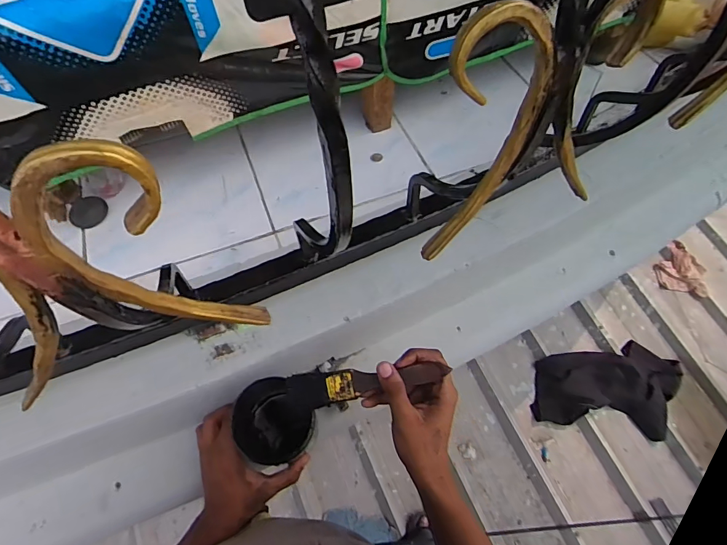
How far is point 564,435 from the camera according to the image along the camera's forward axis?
60.67 inches

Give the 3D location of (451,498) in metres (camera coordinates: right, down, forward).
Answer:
(0.088, 0.225, 0.414)

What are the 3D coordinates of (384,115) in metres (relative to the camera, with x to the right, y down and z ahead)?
(0.040, -0.298, 0.788)

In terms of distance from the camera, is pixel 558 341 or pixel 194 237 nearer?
pixel 194 237

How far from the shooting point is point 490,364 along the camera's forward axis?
157.7cm

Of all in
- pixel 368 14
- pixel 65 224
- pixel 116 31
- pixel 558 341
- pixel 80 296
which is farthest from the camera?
pixel 558 341

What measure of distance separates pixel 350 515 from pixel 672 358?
1.457 metres

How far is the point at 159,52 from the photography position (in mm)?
519

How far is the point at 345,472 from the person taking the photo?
1479 millimetres

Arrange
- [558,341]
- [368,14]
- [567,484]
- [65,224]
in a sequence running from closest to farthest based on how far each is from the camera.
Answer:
1. [368,14]
2. [65,224]
3. [567,484]
4. [558,341]

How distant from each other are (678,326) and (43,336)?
2.208 metres

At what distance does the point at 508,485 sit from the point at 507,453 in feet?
0.348

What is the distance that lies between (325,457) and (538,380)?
86.1 cm

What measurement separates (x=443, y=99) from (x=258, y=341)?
1.714ft

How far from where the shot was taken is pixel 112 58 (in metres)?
0.498

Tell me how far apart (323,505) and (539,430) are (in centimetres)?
82.9

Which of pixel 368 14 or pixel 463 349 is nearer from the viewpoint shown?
pixel 368 14

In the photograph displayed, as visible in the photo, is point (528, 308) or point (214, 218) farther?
point (528, 308)

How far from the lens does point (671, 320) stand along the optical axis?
1.799m

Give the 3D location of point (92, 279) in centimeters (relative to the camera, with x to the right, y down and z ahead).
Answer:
(-12.2, 0.3, 18.6)

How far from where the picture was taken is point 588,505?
4.655 ft

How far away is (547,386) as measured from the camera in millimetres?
1603

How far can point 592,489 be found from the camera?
1.454m
